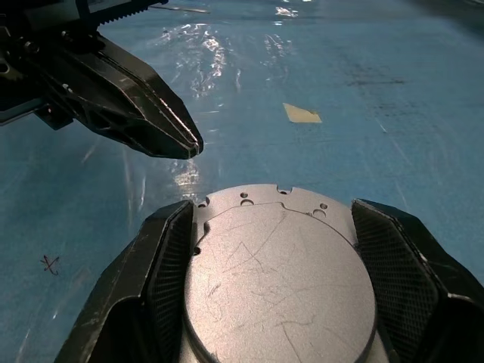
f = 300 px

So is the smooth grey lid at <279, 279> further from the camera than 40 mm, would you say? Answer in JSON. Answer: {"answer": true}
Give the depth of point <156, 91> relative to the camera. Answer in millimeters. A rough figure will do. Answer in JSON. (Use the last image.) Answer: {"answer_mm": 103}
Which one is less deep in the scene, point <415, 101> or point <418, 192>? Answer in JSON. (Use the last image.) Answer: {"answer": "point <418, 192>"}
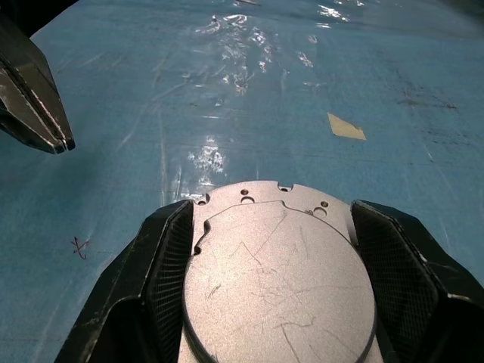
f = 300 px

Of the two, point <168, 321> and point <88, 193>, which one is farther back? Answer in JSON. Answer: {"answer": "point <88, 193>"}
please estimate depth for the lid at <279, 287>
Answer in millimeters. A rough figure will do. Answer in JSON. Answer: {"answer_mm": 79}
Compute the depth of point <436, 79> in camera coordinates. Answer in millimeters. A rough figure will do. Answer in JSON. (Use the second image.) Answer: {"answer_mm": 301}
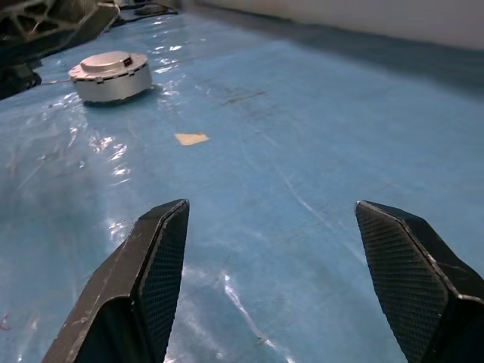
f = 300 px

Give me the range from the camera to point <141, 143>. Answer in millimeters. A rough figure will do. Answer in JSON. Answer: {"answer_mm": 281}
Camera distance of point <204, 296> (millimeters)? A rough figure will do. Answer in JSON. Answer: {"answer_mm": 152}
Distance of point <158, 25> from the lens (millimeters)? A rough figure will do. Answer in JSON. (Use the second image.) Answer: {"answer_mm": 326}
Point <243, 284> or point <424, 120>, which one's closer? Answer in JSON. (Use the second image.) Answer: {"answer": "point <243, 284>"}
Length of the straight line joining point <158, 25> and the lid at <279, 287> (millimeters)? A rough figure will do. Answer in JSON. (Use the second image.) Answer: {"answer_mm": 333}
